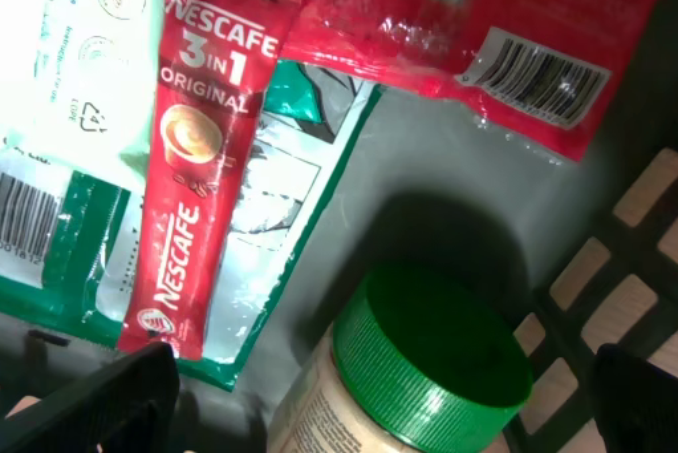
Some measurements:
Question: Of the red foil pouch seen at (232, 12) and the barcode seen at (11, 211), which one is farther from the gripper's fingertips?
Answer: barcode

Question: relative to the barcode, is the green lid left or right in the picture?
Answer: right

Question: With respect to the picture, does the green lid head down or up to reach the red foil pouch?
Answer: up

